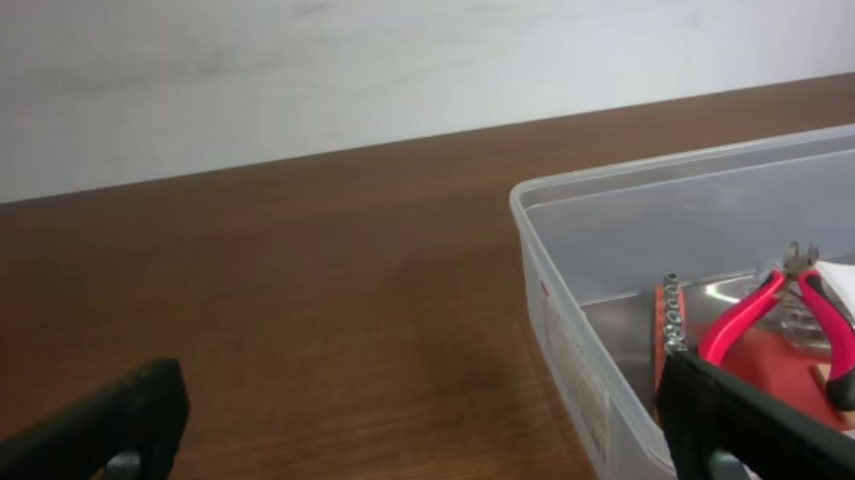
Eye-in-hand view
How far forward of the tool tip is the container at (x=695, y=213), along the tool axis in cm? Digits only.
21.1
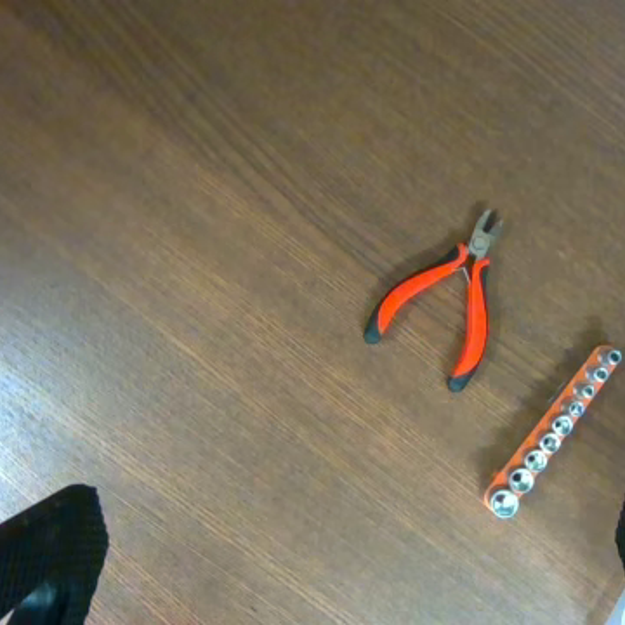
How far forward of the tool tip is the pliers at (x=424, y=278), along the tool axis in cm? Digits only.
24.5
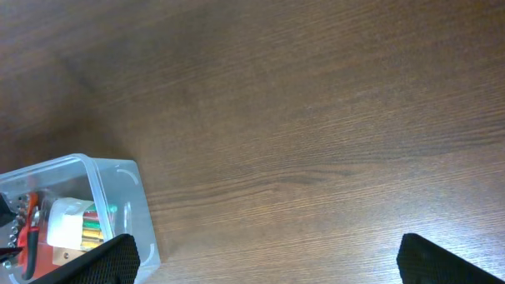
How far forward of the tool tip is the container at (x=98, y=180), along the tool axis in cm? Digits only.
18.6
